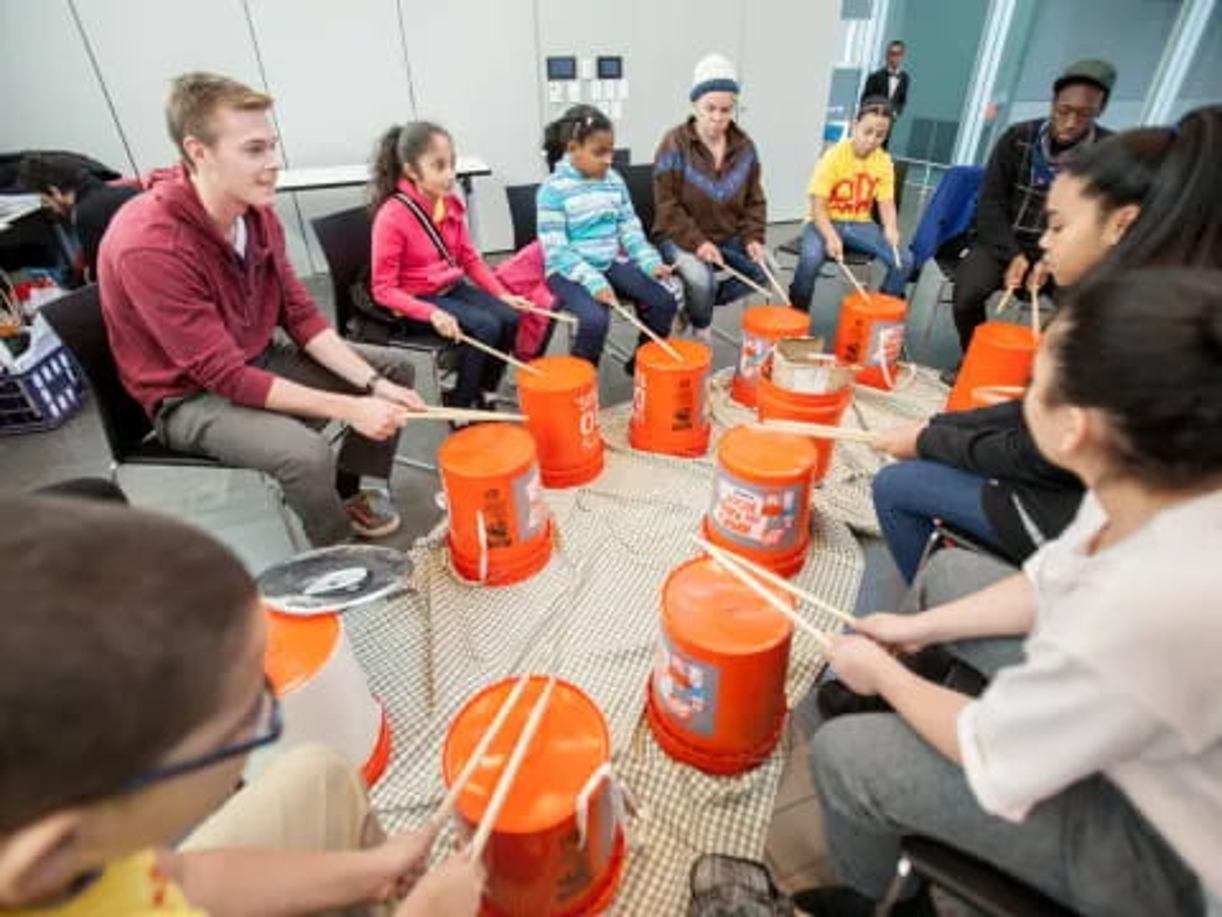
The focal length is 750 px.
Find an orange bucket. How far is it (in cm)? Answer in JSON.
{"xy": [719, 671], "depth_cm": 138.9}
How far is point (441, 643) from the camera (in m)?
1.88
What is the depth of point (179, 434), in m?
1.91
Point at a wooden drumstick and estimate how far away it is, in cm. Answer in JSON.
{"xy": [512, 770], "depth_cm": 113.6}
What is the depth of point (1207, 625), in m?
0.85
